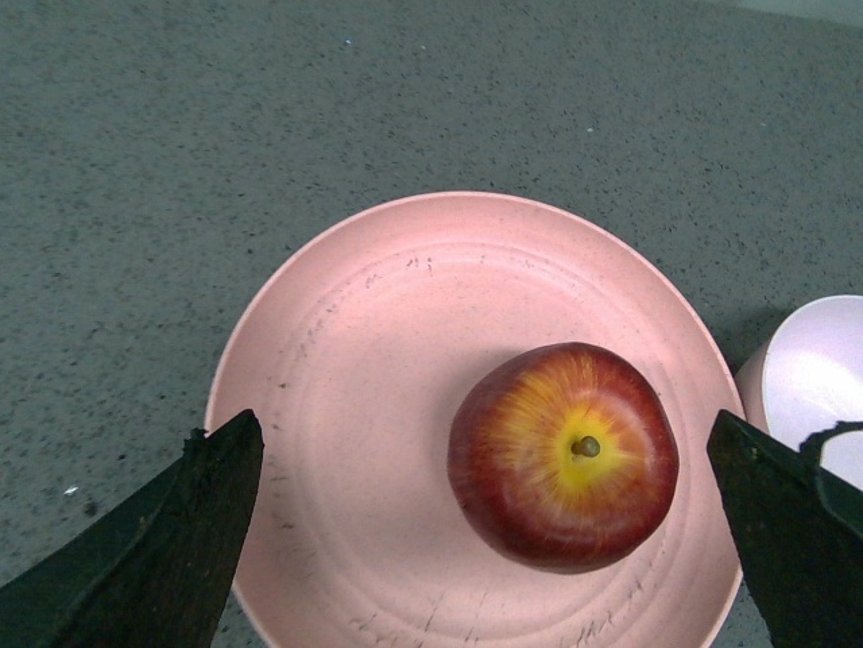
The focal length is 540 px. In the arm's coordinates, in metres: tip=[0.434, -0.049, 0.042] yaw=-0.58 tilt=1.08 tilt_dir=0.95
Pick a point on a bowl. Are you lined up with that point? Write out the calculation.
Bowl: pixel (801, 381)
Going straight down, the gripper lands at: (417, 554)
Gap right in the image ≈ 0.195 m
Gap up in the image ≈ 0.089 m
Image right, in the arm's axes = (cos(yaw), sin(yaw)) = (cos(-0.58), sin(-0.58)) = (0.836, -0.548)
Image up, in the arm's axes = (-sin(yaw), cos(yaw)) = (0.548, 0.836)
Move = gap right × image right + gap up × image up = 0.195 × (0.836, -0.548) + 0.089 × (0.548, 0.836) = (0.212, -0.032) m
Goal = tip + move = (0.434, -0.049) + (0.212, -0.032) = (0.646, -0.081) m
Distance to move = √(0.212² + (-0.032)²) = 0.214 m
Lined up (within 0.02 m)? 0.214 ≥ 0.02, so no
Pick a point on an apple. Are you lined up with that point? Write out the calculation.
Apple: pixel (564, 462)
Going straight down, the gripper lands at: (417, 554)
Gap right in the image ≈ 0.039 m
Gap up in the image ≈ 0.017 m
Image right, in the arm's axes = (cos(yaw), sin(yaw)) = (cos(-0.58), sin(-0.58)) = (0.836, -0.548)
Image up, in the arm's axes = (-sin(yaw), cos(yaw)) = (0.548, 0.836)
Move = gap right × image right + gap up × image up = 0.039 × (0.836, -0.548) + 0.017 × (0.548, 0.836) = (0.042, -0.007) m
Goal = tip + move = (0.434, -0.049) + (0.042, -0.007) = (0.476, -0.056) m
Distance to move = √(0.042² + (-0.007)²) = 0.043 m
Lined up (within 0.02 m)? 0.043 ≥ 0.02, so no
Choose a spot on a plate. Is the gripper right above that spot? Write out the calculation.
Plate: pixel (358, 350)
Going straight down, the gripper lands at: (417, 554)
Gap right in the image ≈ -0.030 m
Gap up in the image ≈ 0.083 m
Image right, in the arm's axes = (cos(yaw), sin(yaw)) = (cos(-0.58), sin(-0.58)) = (0.836, -0.548)
Image up, in the arm's axes = (-sin(yaw), cos(yaw)) = (0.548, 0.836)
Move = gap right × image right + gap up × image up = -0.030 × (0.836, -0.548) + 0.083 × (0.548, 0.836) = (0.020, 0.086) m
Goal = tip + move = (0.434, -0.049) + (0.020, 0.086) = (0.454, 0.037) m
Distance to move = √(0.020² + 0.086²) = 0.088 m
Lined up (within 0.02 m)? 0.088 ≥ 0.02, so no
